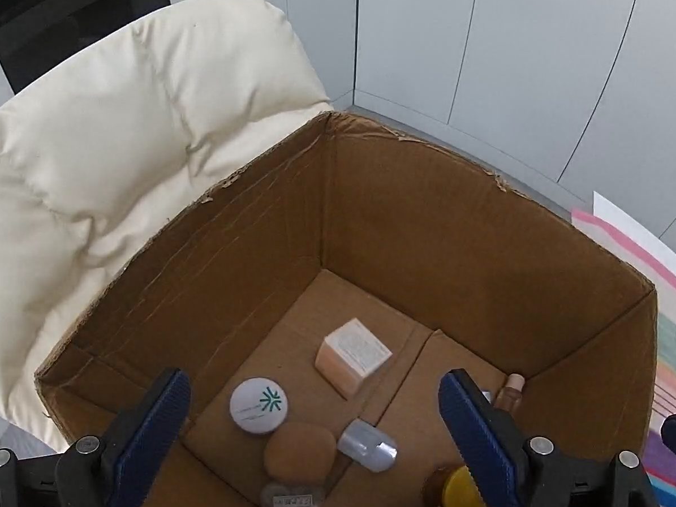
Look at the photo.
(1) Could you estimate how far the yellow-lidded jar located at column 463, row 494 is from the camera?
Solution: 23.1 cm.
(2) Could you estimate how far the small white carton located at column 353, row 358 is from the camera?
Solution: 30.2 cm.
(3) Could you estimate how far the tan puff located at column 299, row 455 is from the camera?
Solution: 30.0 cm.
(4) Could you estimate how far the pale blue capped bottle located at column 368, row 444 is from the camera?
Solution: 29.9 cm.
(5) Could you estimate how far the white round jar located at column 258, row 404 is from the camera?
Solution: 32.4 cm.
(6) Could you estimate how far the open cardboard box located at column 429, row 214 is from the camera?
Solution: 27.4 cm.
